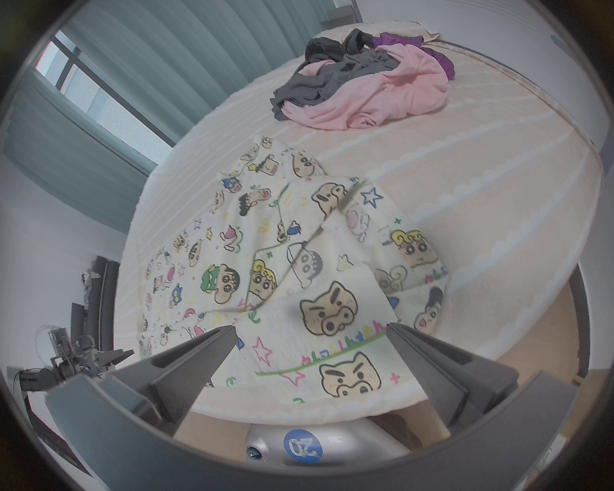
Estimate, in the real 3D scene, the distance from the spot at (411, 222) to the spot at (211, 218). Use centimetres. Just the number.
32.1
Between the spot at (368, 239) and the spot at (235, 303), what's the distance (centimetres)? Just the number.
18.0
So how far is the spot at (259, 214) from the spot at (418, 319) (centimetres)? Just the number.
23.2
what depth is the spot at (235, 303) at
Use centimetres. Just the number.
19.9
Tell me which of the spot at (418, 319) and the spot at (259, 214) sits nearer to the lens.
spot at (418, 319)
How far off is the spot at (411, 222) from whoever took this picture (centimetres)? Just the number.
15.7
